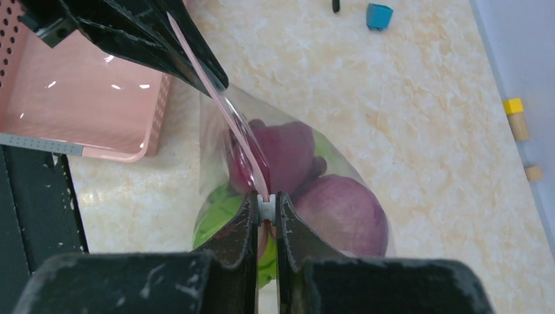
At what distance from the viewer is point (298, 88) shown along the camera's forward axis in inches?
17.30

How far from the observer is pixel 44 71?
375 millimetres

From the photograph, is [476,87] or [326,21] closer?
[326,21]

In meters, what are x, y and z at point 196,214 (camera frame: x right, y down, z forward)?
(-0.114, 0.078, 0.394)

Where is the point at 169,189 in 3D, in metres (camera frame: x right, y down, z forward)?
(-0.150, 0.042, 0.392)

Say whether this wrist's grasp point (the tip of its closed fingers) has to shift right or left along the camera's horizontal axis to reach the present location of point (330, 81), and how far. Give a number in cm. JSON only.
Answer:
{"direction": "right", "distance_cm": 8.7}

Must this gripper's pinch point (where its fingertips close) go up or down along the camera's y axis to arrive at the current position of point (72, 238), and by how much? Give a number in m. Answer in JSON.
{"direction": "down", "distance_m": 0.082}

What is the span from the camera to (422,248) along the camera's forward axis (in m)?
0.448

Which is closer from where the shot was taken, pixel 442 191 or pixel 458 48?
pixel 442 191

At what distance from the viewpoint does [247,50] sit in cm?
43.1

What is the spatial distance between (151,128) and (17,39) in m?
0.234

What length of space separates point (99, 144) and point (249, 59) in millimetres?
243

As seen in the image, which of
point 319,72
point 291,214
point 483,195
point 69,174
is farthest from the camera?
point 483,195

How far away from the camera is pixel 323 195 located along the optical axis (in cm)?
16.0

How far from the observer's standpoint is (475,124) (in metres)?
0.490

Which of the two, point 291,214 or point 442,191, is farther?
point 442,191

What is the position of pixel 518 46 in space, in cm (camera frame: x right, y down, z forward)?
(41.9, -19.7, 48.8)

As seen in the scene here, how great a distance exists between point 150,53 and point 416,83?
44.7 centimetres

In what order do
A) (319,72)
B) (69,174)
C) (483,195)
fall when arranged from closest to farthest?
(69,174), (319,72), (483,195)

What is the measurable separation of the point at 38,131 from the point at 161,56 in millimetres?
320

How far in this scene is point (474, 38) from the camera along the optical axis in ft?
1.669

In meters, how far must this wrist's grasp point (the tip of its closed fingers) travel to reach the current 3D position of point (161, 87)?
0.259

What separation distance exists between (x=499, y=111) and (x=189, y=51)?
22.45 inches

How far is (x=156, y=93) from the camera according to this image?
324mm

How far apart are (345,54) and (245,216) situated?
1.378 feet

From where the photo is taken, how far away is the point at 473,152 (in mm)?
483

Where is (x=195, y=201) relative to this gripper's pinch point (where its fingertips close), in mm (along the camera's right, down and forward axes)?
(-111, 39, 247)
